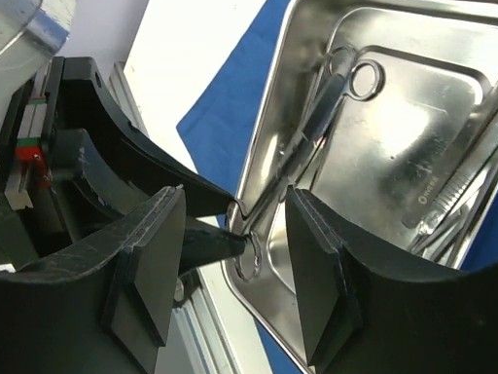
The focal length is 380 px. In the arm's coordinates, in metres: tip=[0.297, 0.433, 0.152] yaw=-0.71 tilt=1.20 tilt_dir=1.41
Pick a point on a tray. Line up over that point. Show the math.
Tray: pixel (445, 43)
Spot straight below the gripper: (409, 180)
Error right in the picture ~ 0.023 m
Error up in the picture ~ 0.079 m
Picture right, in the arm's axes = (cos(yaw), sin(yaw)) = (cos(-0.71), sin(-0.71)) = (0.758, -0.652)
Picture up, in the arm's axes = (-sin(yaw), cos(yaw)) = (0.652, 0.758)
Move = error right * picture right + error up * picture up = 0.023 * (0.758, -0.652) + 0.079 * (0.652, 0.758) = (0.069, 0.045) m
Target = tip + move = (0.297, 0.433) + (0.069, 0.045) = (0.366, 0.478) m
Distance to move = sqrt(0.069**2 + 0.045**2) = 0.082 m
Lined up already (within 0.02 m)? 0.082 >= 0.02, so no
